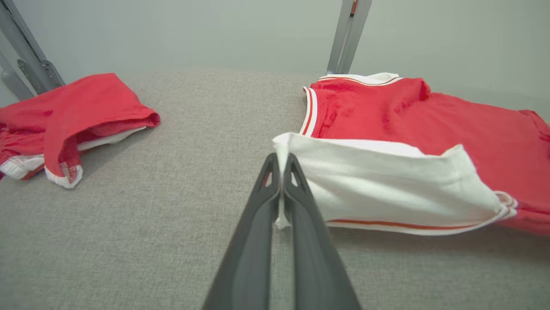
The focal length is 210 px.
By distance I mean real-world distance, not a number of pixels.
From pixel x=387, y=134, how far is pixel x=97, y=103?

35.6 cm.

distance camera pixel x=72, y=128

19.7 cm.

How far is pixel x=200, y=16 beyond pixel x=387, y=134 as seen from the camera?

33.4 cm.

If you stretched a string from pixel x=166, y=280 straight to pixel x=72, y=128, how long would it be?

17.0 cm.

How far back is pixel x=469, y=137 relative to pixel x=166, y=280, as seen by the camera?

12.8 cm.

